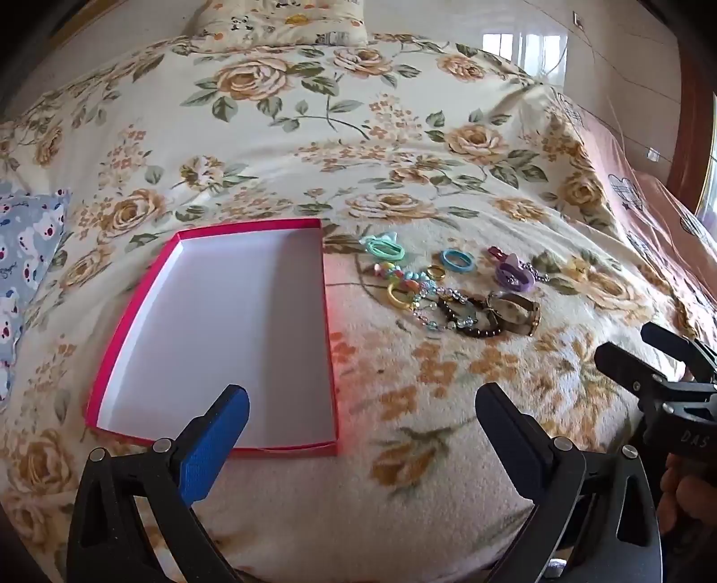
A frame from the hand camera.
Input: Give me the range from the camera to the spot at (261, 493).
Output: 144 mm.
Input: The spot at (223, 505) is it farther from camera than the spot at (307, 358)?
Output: No.
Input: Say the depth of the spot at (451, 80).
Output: 527 mm.
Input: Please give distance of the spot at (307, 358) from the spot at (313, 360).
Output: 5 mm.
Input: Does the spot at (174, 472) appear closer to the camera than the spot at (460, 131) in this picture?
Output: Yes.
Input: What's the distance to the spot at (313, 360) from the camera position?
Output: 221 mm.
